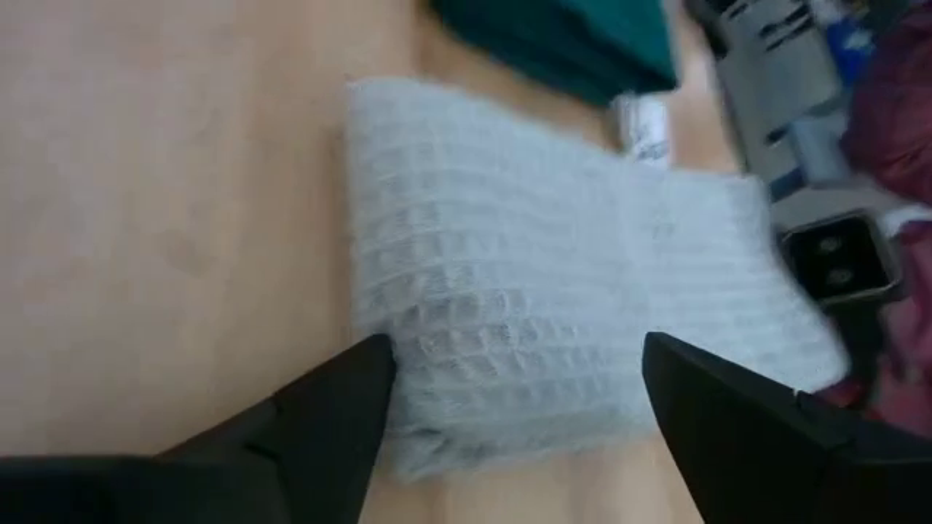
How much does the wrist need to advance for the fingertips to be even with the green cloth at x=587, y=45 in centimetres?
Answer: 10.6 cm.
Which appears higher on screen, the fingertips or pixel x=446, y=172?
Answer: Pixel x=446, y=172.
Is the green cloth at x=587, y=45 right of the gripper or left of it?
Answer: Right.
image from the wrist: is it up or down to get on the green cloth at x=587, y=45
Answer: Up.
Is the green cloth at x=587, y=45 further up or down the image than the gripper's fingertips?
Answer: Up.
